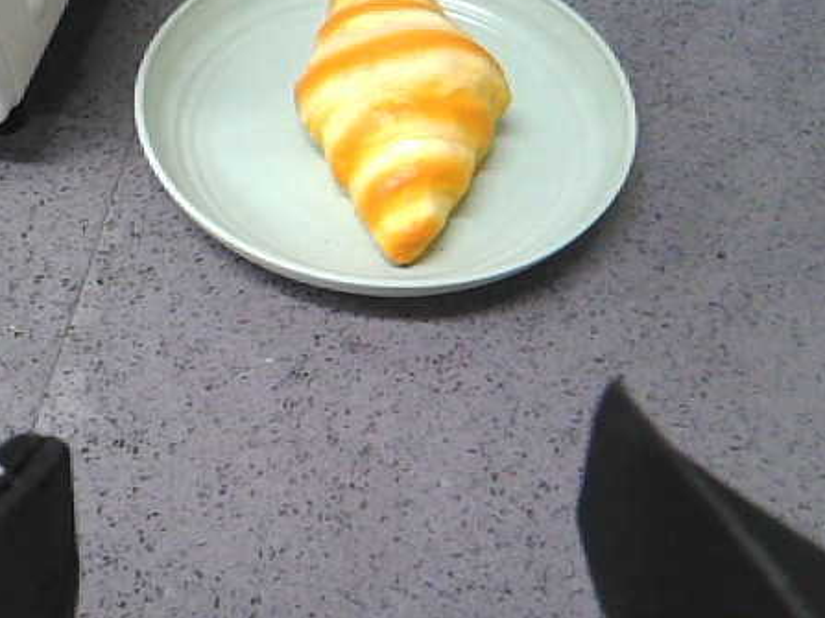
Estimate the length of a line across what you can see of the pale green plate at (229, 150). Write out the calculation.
Actual span ~ 18.9 cm
Opposite edges: (137, 120), (635, 120)
Span in the image = 635 - 137 = 498 px
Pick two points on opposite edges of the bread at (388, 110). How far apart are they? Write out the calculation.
Actual span ~ 7.1 cm
Opposite edges: (330, 167), (468, 34)
Span in the image = sqrt((468 - 330)**2 + (167 - 34)**2) = 192 px
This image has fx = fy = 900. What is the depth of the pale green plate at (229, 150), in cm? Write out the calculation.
Depth = focal length * actual span / span in the image = 900 * 18.9 / 498 = 34.2 cm
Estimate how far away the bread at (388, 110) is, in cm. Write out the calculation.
Depth = focal length * actual span / span in the image = 900 * 7.1 / 192 = 33.3 cm
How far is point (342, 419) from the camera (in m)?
0.294
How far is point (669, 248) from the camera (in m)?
0.342
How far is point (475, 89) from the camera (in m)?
0.335
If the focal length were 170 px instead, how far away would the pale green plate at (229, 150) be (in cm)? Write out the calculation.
Depth = focal length * actual span / span in the image = 170 * 18.9 / 498 = 6.5 cm
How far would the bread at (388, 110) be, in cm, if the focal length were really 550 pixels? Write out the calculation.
Depth = focal length * actual span / span in the image = 550 * 7.1 / 192 = 20.3 cm
